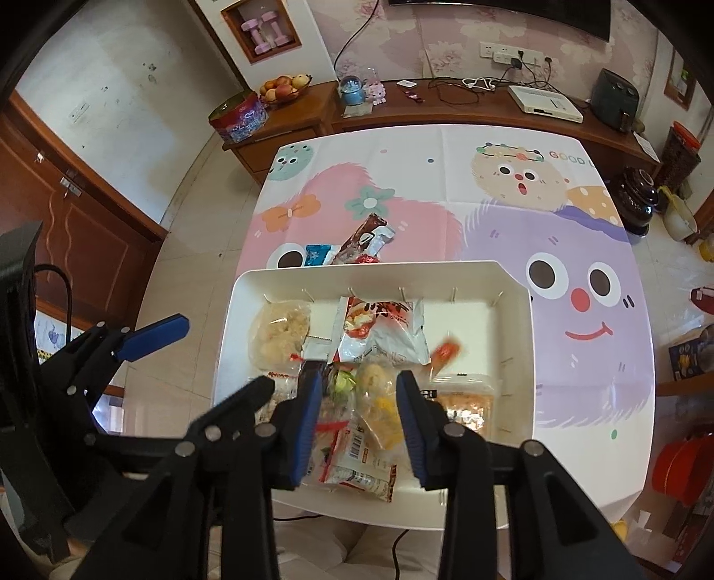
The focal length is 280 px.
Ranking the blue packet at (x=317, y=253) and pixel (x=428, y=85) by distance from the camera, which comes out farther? Pixel (x=428, y=85)
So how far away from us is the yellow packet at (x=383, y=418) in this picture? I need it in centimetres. Approx. 23.0 centimetres
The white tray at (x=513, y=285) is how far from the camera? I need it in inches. Approx. 9.1 inches
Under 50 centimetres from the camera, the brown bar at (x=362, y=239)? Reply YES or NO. YES
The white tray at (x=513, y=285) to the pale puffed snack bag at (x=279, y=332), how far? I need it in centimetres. Approx. 26.2 centimetres
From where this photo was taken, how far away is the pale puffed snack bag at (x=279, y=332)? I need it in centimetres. Approx. 31.3 centimetres
